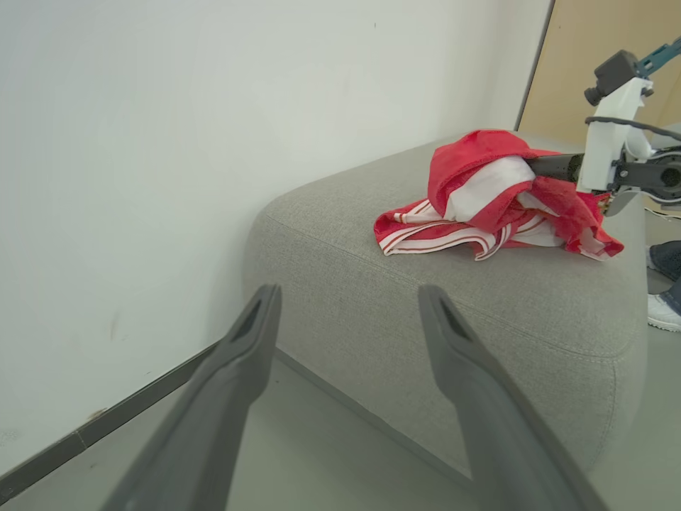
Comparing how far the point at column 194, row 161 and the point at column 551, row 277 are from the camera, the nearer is the point at column 551, row 277.
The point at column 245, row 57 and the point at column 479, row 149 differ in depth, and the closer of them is the point at column 479, row 149.
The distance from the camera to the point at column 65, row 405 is 49cm.
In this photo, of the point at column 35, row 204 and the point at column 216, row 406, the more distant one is the point at column 35, row 204.
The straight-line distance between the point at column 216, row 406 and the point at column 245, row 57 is 51cm.
